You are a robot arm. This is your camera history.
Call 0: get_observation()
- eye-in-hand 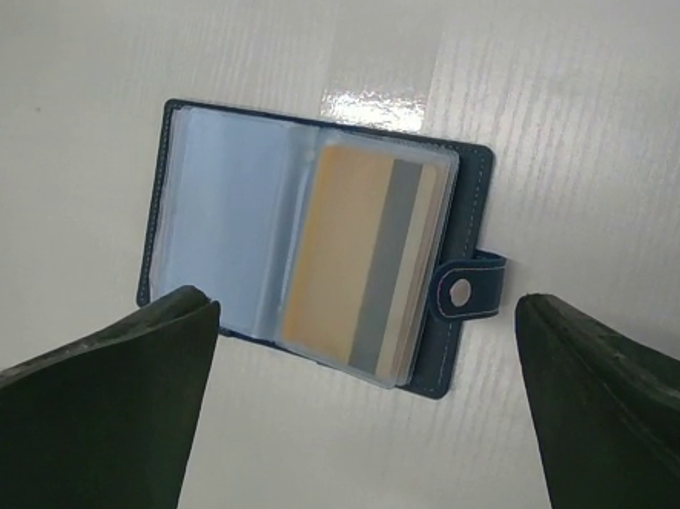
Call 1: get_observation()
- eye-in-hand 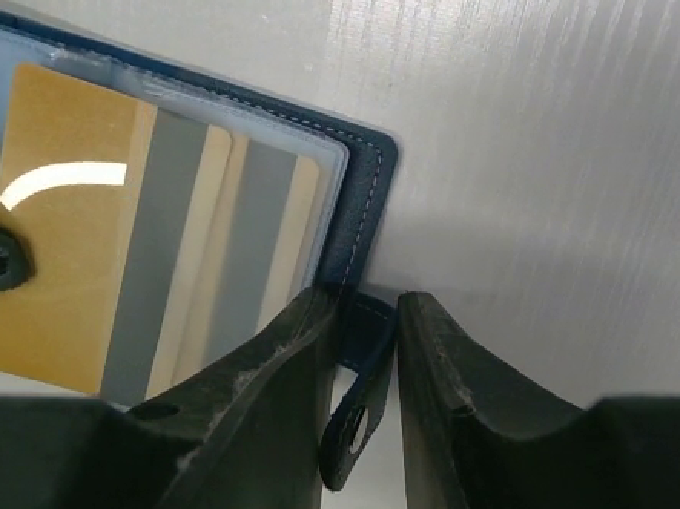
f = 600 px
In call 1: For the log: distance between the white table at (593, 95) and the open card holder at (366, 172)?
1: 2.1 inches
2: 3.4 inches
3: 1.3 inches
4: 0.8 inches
1: 2.1 inches
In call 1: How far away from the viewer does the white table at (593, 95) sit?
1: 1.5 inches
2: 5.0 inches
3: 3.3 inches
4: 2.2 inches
2: 5.0 inches
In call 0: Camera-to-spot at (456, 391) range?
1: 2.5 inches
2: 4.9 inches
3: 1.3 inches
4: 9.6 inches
4: 9.6 inches
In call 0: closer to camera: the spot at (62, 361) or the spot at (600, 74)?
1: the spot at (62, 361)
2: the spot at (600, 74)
1: the spot at (62, 361)
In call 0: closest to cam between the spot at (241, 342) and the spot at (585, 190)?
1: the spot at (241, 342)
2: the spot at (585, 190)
2: the spot at (585, 190)
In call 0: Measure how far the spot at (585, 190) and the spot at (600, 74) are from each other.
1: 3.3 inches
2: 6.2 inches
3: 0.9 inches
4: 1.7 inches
4: 1.7 inches
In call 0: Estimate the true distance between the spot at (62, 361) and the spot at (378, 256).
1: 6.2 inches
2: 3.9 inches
1: 6.2 inches
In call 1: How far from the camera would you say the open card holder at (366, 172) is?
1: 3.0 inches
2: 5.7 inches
2: 5.7 inches
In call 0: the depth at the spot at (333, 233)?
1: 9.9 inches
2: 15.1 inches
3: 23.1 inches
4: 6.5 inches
1: 9.9 inches
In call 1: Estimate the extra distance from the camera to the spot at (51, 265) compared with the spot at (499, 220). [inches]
0.9 inches.
